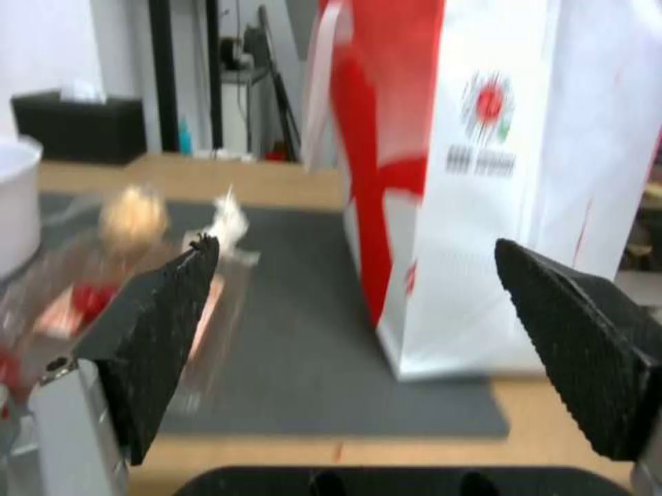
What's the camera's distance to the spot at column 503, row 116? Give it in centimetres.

The spot at column 503, row 116 sits about 26.9 cm away.

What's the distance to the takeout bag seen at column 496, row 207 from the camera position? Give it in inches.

Its depth is about 11.1 in.

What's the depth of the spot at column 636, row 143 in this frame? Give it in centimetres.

The spot at column 636, row 143 sits about 27.4 cm away.

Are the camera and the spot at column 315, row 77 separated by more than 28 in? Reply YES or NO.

NO

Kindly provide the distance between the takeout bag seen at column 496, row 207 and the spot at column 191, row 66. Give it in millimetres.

They're about 1237 mm apart.

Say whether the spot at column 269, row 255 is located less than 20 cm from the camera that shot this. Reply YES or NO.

NO

